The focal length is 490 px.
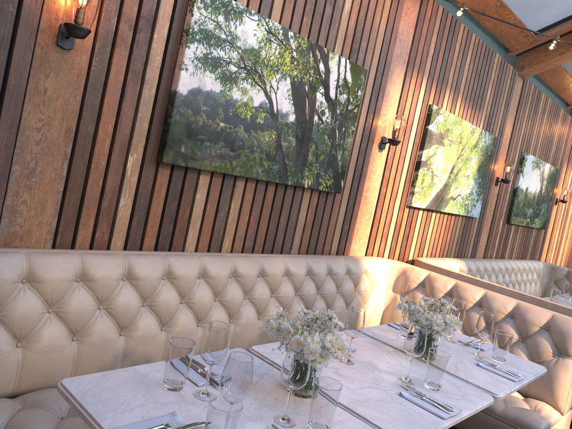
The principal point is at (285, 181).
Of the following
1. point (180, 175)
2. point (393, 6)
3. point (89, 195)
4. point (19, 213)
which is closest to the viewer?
point (19, 213)

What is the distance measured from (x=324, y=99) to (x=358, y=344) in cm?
177

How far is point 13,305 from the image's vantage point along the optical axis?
2.08 meters

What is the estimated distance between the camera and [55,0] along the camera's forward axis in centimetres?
224

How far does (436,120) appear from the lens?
478 centimetres

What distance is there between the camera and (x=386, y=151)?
4.38 metres

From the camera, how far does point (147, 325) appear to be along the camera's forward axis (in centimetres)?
253

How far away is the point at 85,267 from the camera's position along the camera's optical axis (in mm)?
2351

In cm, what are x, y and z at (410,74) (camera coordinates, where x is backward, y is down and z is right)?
(-442, -95, 112)

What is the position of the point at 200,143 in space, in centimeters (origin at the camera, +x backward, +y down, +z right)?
(-285, -22, -49)

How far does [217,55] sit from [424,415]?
6.84 feet

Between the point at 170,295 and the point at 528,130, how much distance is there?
19.2 ft

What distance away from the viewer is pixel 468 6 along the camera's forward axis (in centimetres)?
488

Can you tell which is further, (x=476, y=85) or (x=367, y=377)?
(x=476, y=85)

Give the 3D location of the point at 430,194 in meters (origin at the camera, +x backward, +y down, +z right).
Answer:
(-4.96, 0.14, 1.45)

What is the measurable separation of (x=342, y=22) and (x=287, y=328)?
2.59 meters

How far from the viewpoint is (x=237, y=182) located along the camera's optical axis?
319 cm

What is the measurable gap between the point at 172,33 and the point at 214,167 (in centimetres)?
79

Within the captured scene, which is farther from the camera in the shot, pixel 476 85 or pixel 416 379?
pixel 476 85

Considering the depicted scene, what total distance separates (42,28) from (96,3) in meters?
0.27

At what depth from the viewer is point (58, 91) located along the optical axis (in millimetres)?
2321

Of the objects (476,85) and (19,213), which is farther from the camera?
(476,85)

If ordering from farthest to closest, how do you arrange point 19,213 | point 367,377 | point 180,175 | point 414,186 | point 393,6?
1. point 414,186
2. point 393,6
3. point 180,175
4. point 19,213
5. point 367,377
